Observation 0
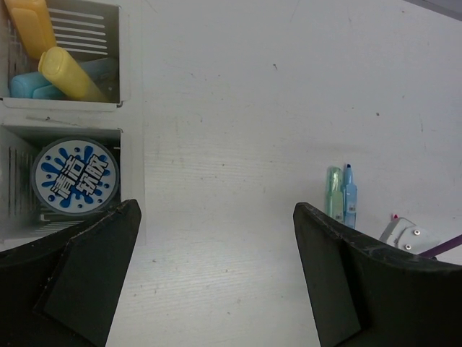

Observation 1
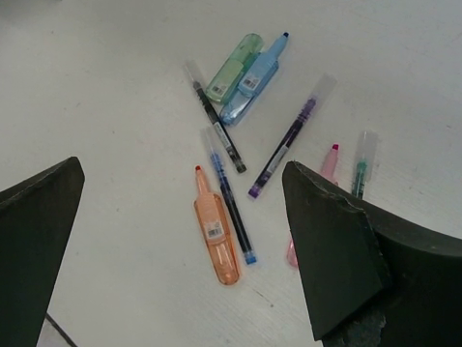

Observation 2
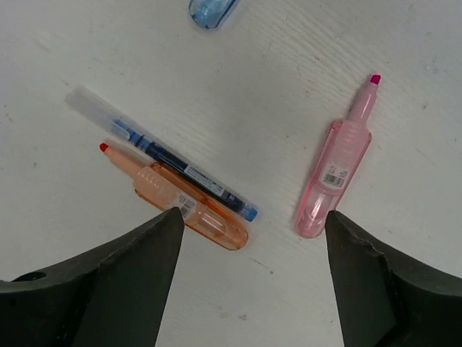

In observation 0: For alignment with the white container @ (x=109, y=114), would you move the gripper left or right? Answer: Relative to the gripper, the white container @ (x=109, y=114) is on the left.
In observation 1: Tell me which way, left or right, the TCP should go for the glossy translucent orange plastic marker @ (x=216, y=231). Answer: Relative to the end effector, the glossy translucent orange plastic marker @ (x=216, y=231) falls on the right.
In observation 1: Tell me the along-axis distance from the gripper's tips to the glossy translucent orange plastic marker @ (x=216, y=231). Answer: Along where the gripper points, the separation between its tips and the glossy translucent orange plastic marker @ (x=216, y=231) is 6.9 centimetres.
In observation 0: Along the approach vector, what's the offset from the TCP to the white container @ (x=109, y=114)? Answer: Looking down the gripper's axis, the fingertips are behind the white container @ (x=109, y=114) by 8.1 centimetres.
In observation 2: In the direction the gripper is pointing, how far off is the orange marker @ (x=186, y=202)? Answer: The approach-axis offset between the TCP and the orange marker @ (x=186, y=202) is 5.1 centimetres.
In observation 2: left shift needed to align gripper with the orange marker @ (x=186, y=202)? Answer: yep
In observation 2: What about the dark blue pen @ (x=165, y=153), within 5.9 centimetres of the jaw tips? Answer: nope
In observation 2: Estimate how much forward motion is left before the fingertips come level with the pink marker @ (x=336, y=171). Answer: Projected onto the approach axis, the distance from the fingertips to the pink marker @ (x=336, y=171) comes to 6.0 centimetres.
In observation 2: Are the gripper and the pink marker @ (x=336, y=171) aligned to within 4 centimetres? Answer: nope
